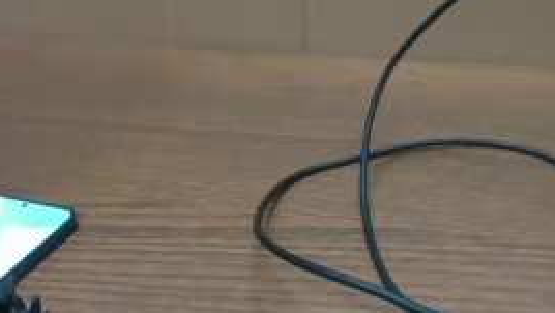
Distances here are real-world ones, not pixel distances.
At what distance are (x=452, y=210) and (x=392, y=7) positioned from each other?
248mm

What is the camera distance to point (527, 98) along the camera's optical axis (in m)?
0.532

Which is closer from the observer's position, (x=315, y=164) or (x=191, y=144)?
(x=315, y=164)

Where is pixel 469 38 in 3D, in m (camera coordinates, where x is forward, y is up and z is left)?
(0.589, 0.107, -0.175)

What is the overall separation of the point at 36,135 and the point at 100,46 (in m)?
0.175

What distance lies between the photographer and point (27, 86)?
2.030 ft

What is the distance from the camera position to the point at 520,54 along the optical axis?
0.582 m

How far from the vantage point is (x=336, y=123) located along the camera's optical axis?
523 mm

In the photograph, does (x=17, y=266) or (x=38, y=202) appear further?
(x=38, y=202)

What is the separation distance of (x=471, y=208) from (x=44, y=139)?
0.319 metres

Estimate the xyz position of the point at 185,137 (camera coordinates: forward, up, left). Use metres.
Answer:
(0.522, 0.015, 0.066)

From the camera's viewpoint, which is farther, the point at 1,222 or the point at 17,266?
the point at 1,222

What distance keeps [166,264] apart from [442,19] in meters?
0.336

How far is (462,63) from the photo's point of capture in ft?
1.973

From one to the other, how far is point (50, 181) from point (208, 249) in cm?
14.2

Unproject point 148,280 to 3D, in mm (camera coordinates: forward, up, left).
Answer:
(389, -66, 67)

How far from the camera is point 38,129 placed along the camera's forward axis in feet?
1.801

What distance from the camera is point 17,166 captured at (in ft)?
1.658

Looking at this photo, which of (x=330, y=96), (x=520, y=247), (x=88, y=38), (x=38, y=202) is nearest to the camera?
(x=520, y=247)

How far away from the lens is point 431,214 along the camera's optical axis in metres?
0.414

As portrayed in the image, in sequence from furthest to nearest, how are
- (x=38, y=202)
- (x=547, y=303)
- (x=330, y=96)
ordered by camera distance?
(x=330, y=96) > (x=38, y=202) > (x=547, y=303)

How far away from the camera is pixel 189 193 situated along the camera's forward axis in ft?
1.504

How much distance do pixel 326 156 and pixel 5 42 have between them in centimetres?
40.2
